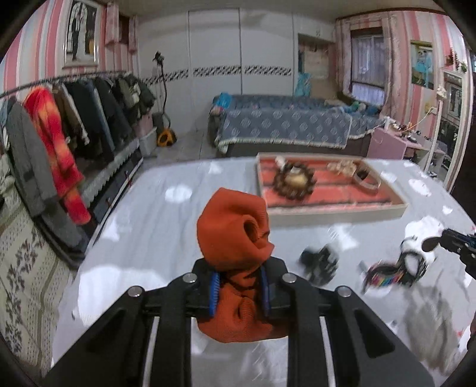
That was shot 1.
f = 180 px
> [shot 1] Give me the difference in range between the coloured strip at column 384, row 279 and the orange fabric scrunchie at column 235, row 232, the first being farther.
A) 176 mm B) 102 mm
B
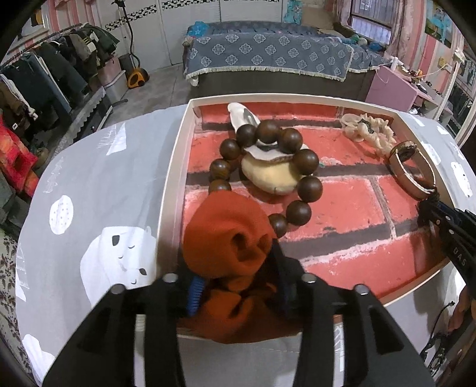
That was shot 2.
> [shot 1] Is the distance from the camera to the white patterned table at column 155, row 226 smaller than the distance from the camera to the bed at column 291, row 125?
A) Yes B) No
A
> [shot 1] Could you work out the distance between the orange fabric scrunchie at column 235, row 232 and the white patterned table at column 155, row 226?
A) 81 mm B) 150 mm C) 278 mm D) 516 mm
C
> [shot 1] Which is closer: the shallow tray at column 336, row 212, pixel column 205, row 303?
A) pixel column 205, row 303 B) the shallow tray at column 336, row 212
A
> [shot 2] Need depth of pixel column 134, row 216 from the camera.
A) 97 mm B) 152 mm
B
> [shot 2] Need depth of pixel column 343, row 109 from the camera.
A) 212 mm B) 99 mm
A
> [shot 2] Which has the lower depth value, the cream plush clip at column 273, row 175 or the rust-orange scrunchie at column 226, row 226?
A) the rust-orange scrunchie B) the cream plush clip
A
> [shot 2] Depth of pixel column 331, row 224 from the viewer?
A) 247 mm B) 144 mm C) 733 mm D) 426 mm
B
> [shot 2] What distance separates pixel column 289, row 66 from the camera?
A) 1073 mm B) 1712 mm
A
